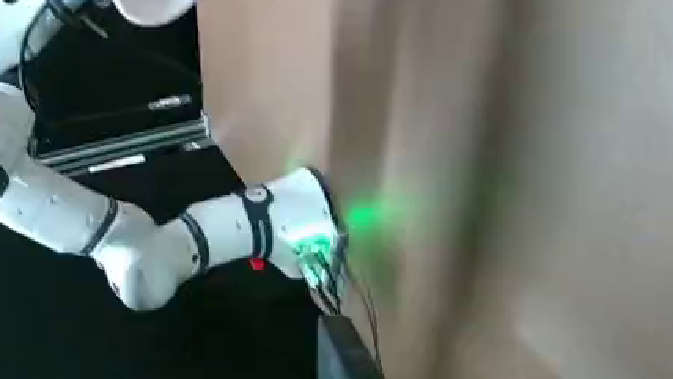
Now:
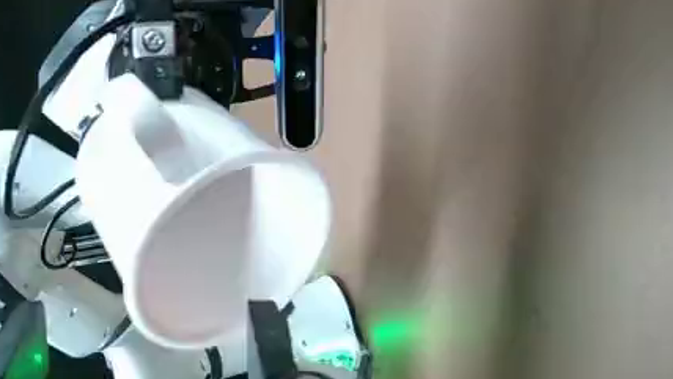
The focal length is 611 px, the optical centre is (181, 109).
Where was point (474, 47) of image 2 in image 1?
out of view
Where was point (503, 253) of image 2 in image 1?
[478, 121]
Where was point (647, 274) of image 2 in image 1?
[613, 120]
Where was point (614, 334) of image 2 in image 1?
[579, 179]
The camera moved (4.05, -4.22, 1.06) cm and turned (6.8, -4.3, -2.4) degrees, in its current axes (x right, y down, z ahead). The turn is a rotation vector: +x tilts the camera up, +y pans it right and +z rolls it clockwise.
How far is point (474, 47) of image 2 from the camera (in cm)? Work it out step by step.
Match in image 1: out of view, so can't triangulate
Estimated depth ≈ 61.4 cm
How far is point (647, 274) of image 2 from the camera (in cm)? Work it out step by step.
Match in image 1: (613, 120)
Lens distortion: small
Without the rotation = (613, 120) rotated by (-6.8, 4.3, 2.4) degrees = (689, 216)
Parallax in y = 216 - 274 = -58 px
Pixels from centre = 216 - 109 = 107 px
Depth = (focal length × move down - pixels from centre × move ahead) / parallax = (611 × (-4.22) - 107 × 1.06) / (-58) = (-2578.42 - 113.42) / (-58) = -2691.84 / (-58) = 46.4 cm
